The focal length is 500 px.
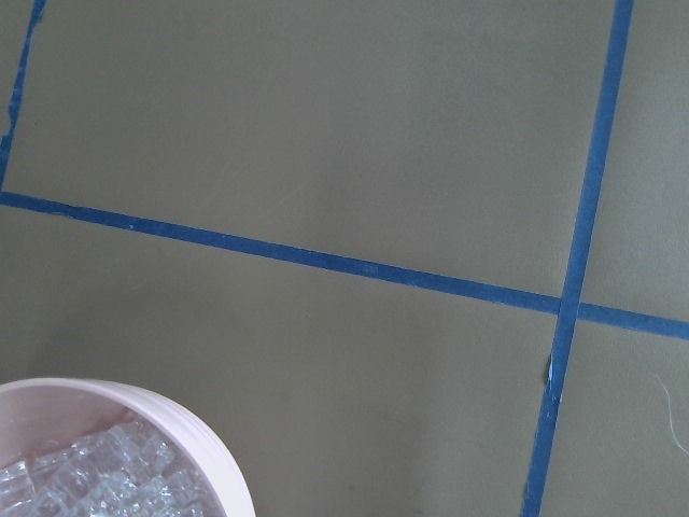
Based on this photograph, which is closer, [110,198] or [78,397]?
[78,397]

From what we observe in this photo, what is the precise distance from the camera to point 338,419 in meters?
0.314

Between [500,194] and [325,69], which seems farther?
[325,69]

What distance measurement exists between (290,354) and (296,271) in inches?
2.12

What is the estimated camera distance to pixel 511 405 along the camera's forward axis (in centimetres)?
29.9

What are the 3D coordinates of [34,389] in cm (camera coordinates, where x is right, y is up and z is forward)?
(-15.5, -6.6, 24.7)

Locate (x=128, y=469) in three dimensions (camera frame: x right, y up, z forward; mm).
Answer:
(-125, -122, 286)

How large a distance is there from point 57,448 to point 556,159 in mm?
355

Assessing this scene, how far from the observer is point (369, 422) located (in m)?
0.311

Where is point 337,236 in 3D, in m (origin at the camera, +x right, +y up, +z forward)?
(-0.005, 0.013, 0.322)

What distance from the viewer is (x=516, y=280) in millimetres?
303

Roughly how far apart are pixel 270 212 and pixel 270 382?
0.111 m

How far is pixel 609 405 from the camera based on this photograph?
29.1cm

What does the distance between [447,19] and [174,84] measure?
0.619ft

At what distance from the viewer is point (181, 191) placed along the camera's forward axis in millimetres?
341

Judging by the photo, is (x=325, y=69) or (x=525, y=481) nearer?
(x=525, y=481)

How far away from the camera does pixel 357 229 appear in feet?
1.050

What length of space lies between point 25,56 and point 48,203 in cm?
11.3

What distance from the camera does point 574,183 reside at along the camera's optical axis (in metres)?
0.302

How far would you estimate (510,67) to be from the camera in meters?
0.312

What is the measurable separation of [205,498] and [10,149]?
0.284 meters
